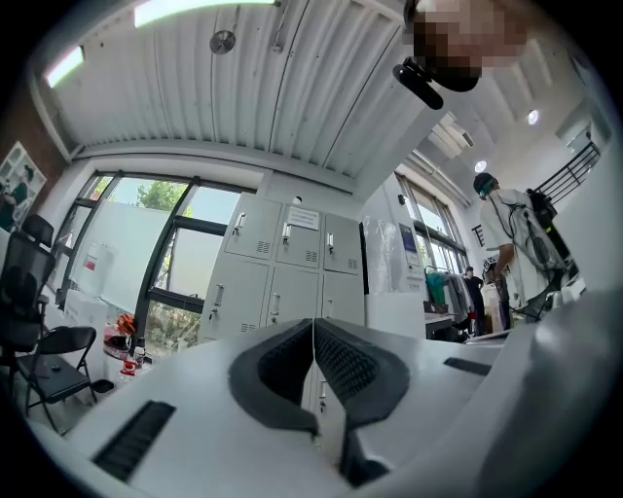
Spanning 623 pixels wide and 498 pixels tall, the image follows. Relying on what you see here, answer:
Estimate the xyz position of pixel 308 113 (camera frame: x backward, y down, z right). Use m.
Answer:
(-1.187, -1.386, -0.042)

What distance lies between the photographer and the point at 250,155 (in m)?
1.498

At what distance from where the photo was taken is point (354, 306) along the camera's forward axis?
2.740 ft

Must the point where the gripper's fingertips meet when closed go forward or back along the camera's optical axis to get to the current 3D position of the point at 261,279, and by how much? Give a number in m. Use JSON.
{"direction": "forward", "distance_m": 0.623}

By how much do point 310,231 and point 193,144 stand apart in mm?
1932

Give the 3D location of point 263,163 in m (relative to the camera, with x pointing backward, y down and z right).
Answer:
(-1.568, -1.016, -0.583)

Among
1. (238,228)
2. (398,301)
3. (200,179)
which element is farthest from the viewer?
(200,179)

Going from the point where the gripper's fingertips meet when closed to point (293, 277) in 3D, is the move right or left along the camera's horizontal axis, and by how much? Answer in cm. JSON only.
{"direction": "left", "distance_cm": 11.0}

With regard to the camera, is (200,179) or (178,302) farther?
(200,179)

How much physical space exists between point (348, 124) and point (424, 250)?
8.545 ft

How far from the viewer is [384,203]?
2.101 m

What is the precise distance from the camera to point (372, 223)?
1.208m

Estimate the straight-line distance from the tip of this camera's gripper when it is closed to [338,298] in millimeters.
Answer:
766

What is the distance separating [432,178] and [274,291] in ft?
18.604

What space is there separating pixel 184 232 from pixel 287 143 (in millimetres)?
1580

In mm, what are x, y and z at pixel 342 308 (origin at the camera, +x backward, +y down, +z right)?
(-805, 348, 173)

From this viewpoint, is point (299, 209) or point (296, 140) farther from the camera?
point (296, 140)

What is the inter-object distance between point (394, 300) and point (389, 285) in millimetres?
149

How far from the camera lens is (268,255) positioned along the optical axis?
0.797 metres

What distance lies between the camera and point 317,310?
760 millimetres

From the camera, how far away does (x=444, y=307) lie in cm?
152.0

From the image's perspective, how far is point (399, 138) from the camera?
1.109 metres

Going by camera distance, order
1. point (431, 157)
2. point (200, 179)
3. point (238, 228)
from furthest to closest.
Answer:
point (431, 157), point (200, 179), point (238, 228)

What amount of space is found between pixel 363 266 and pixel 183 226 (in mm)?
1871

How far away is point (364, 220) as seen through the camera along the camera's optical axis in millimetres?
1187

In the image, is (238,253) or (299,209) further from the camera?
(299,209)

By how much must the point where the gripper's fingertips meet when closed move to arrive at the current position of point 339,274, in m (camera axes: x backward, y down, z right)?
(-0.778, 0.107, 0.158)
